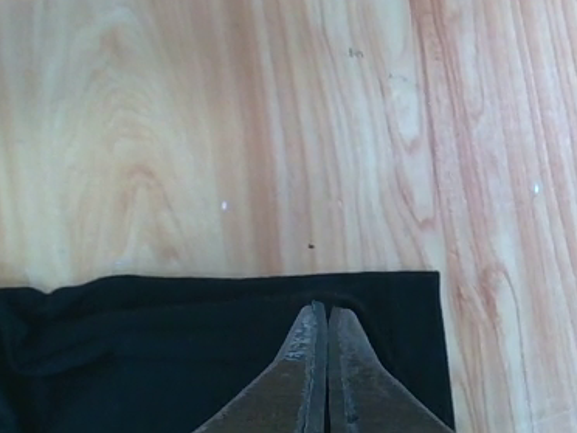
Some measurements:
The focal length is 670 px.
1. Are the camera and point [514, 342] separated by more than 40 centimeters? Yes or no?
no
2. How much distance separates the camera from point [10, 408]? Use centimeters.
around 22.8 centimeters
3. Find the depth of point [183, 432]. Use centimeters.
around 21.9 centimeters
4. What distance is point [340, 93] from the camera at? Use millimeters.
around 217 millimeters
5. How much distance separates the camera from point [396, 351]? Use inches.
around 8.0 inches
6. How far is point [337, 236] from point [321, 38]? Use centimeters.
around 6.5 centimeters
